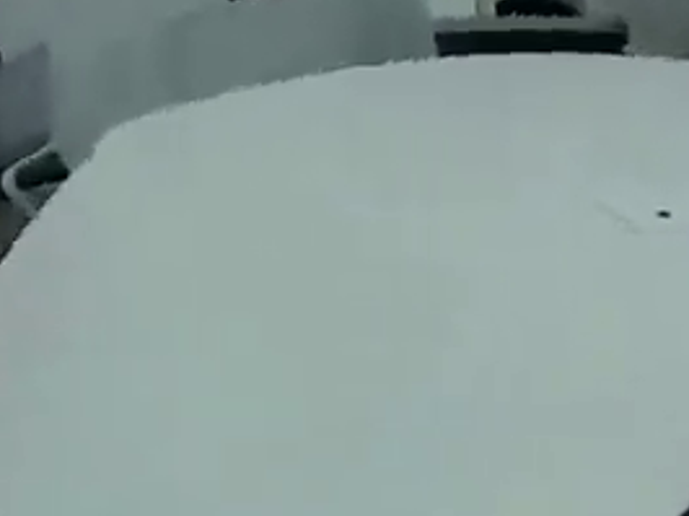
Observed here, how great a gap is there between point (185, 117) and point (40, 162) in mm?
1130

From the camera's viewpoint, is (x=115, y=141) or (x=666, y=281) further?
(x=115, y=141)

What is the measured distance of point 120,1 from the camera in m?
1.995

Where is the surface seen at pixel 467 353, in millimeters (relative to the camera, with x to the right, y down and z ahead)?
(50, 38, 217)

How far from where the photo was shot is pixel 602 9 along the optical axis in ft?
6.143

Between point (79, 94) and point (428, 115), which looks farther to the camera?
point (79, 94)

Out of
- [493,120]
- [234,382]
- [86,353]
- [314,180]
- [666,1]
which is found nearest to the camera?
[234,382]

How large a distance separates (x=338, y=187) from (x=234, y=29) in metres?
0.613

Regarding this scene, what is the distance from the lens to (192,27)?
84.7 centimetres

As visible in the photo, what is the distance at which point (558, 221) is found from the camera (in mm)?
306

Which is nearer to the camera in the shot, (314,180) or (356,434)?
(356,434)

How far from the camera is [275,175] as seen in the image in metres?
0.433

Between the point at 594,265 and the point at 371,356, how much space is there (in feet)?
0.417

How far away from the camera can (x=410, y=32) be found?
0.909m

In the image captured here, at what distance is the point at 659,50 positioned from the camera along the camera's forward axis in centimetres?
181.6

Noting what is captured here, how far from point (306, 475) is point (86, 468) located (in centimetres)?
9.6

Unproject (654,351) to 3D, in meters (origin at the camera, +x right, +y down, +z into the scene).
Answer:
(0.128, 0.034, 0.201)

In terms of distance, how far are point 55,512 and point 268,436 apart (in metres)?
0.093

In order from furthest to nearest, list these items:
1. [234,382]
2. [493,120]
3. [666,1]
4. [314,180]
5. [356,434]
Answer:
[666,1] → [493,120] → [314,180] → [234,382] → [356,434]

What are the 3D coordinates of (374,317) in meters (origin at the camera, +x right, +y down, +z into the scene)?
(0.013, 0.027, 0.248)

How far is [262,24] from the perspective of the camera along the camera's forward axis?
2.846 ft

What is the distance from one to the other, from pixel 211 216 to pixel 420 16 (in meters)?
0.688

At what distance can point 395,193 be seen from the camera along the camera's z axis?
36.7cm
